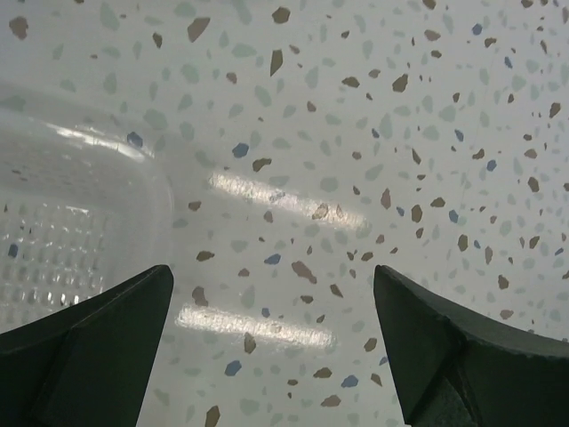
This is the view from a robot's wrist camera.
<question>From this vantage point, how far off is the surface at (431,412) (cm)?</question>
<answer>9.1 centimeters</answer>
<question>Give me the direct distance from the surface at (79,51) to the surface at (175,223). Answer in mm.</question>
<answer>156 millimeters</answer>
